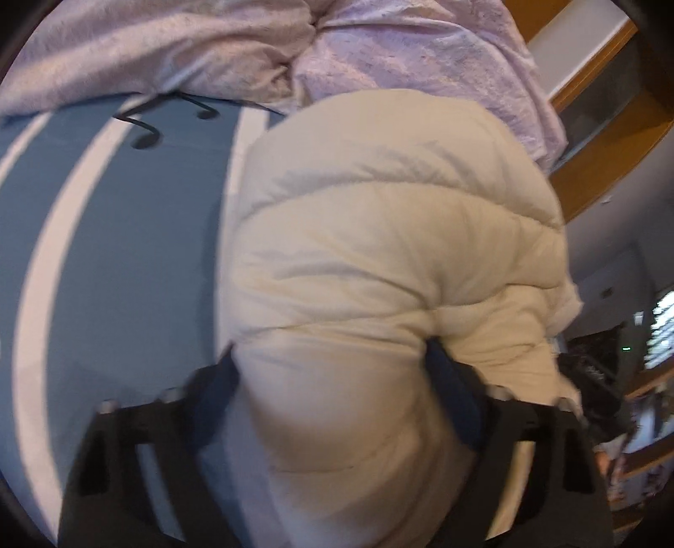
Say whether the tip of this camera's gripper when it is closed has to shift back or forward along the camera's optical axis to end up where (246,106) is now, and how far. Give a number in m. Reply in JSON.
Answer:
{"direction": "forward", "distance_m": 0.095}

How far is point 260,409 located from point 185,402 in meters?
0.03

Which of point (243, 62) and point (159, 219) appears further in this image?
point (243, 62)

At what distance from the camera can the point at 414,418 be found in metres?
0.09

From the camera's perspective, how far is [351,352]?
0.08 meters

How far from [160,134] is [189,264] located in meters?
0.13

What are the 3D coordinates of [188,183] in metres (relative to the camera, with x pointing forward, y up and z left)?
(0.150, 0.063, 0.101)

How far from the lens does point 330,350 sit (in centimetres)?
7.6

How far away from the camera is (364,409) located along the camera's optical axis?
0.07 m

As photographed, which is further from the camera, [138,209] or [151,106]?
[151,106]

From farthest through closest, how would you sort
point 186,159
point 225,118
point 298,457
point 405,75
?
point 405,75
point 225,118
point 186,159
point 298,457

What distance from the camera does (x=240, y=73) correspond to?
185mm

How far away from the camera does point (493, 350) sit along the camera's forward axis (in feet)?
0.33

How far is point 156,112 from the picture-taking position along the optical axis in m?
0.16

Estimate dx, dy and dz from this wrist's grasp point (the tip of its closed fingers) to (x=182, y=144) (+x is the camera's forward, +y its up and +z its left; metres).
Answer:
(0.032, 0.140, 0.123)

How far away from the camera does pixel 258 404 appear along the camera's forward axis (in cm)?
7.8

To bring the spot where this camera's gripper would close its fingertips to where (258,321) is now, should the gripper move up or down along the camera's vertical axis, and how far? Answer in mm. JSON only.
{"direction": "up", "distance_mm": 20}

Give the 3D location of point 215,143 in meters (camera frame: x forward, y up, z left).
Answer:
(0.179, 0.110, 0.101)

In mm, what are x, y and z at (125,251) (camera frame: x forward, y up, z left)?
(109, 13, 117)

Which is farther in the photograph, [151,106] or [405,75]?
[405,75]

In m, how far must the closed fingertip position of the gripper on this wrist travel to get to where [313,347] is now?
0.06

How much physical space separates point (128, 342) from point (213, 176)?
0.414 feet

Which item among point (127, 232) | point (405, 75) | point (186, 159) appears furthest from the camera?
point (405, 75)

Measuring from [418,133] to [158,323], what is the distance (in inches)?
5.58

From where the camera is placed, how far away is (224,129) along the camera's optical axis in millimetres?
192

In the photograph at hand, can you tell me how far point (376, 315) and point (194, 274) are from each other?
101 mm

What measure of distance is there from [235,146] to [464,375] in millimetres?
223
